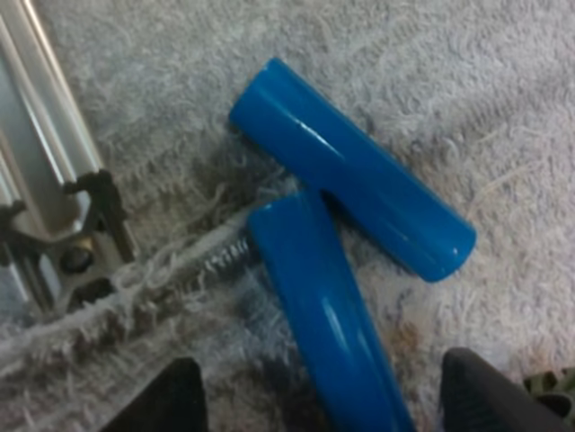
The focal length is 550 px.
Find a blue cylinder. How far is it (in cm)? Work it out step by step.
Pixel: (278, 112)
Endpoints: (248, 84), (458, 267)
Apparent span = √((458 − 248)² + (267 − 84)²) = 279 px
Actual span ≈ 6.4 cm
Depth = focal length × actual span / apparent span = 550 × 6.4 / 279 = 12.6 cm
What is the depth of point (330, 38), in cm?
14.6
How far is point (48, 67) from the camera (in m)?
0.105
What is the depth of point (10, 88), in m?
0.103
